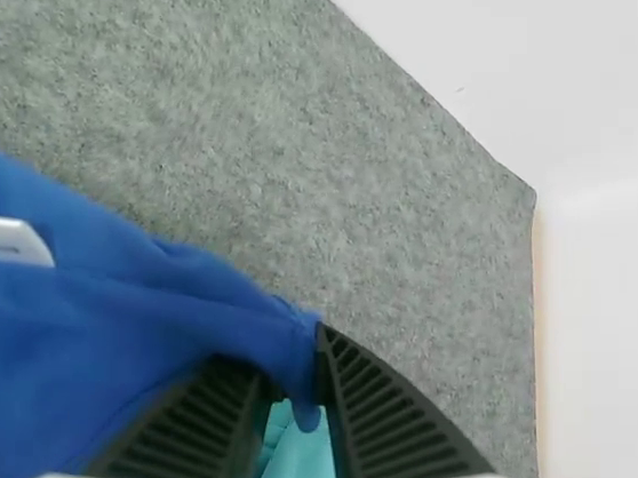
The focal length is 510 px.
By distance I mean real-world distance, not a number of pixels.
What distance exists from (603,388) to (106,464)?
1.447 feet

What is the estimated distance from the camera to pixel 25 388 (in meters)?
0.13

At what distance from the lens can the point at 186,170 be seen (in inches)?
10.28

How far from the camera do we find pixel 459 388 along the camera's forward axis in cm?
36.2

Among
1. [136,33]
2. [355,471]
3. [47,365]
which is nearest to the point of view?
[355,471]

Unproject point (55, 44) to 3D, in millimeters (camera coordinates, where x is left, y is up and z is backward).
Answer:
(117, 87, -234)

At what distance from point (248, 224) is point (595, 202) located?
0.37 metres

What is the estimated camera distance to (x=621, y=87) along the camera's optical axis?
403 millimetres

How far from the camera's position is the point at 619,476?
1.275 feet

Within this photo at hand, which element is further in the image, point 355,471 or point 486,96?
point 486,96

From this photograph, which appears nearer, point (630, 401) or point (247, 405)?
point (247, 405)

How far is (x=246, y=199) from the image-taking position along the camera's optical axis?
0.922 feet

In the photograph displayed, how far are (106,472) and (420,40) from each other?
395 millimetres

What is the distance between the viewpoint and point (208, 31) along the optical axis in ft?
0.96

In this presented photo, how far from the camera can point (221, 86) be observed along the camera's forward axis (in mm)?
290

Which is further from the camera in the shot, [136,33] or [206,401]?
[136,33]

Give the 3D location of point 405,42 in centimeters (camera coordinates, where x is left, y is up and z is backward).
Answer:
(-6.9, 15.7, -41.1)

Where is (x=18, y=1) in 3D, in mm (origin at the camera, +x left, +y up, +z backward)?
(130, 103, -228)

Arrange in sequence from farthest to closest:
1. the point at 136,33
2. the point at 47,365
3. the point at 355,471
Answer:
the point at 136,33, the point at 47,365, the point at 355,471

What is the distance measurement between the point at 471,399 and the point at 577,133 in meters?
0.26

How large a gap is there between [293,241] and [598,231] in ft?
1.08

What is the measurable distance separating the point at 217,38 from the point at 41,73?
103 mm

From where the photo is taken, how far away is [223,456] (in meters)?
0.09
